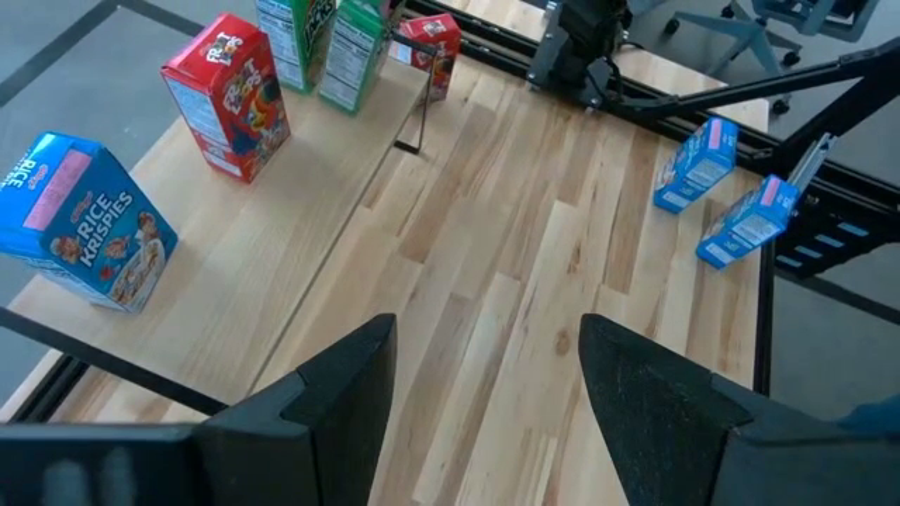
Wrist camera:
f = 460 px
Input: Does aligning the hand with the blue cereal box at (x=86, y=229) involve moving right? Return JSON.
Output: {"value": false}
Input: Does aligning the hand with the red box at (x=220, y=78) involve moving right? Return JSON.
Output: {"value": false}
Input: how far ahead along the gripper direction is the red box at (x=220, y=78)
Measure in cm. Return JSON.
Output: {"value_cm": 25.0}
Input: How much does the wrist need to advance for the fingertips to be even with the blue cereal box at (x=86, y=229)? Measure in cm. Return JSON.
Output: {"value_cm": 17.7}
